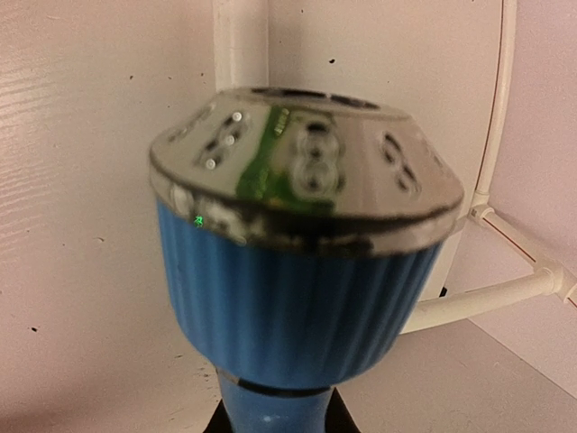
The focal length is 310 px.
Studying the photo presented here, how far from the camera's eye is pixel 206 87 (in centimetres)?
14.5

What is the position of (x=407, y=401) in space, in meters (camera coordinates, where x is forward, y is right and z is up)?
(0.367, 0.179, -0.264)

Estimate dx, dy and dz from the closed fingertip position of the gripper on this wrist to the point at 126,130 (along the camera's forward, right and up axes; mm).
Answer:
(38, -76, 93)

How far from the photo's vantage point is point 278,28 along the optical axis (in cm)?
15.0

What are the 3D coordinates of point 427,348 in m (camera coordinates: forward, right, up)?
(0.449, 0.244, -0.219)

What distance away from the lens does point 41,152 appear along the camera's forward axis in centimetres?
11.1

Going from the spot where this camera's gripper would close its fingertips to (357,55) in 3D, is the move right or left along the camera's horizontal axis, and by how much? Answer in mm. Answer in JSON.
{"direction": "right", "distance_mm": 49}

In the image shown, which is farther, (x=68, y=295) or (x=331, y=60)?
(x=331, y=60)

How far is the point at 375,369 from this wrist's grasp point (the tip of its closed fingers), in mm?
400

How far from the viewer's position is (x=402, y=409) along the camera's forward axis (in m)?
0.356

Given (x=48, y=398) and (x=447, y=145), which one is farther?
(x=447, y=145)

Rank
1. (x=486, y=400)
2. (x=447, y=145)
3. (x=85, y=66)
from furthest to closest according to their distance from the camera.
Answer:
1. (x=486, y=400)
2. (x=447, y=145)
3. (x=85, y=66)

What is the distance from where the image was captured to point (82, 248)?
0.141 meters

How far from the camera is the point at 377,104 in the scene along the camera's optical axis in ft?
0.706

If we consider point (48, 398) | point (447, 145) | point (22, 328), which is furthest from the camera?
point (447, 145)

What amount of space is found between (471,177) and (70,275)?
0.448 m

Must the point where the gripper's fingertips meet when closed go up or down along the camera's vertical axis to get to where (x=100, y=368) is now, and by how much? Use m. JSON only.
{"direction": "down", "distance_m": 0.055}

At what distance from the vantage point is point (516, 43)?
308 millimetres

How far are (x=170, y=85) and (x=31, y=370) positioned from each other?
0.202 meters

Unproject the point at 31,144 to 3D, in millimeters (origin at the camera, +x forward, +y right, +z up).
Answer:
(107, -114, 33)

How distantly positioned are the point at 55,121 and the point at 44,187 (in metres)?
0.032

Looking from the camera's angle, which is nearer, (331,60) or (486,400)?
(331,60)

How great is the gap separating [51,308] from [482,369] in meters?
0.568

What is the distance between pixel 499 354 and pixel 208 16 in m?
0.615

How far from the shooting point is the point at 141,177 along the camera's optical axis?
14.6cm

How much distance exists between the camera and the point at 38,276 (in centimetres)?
13.0

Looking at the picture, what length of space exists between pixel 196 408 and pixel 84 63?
0.950ft
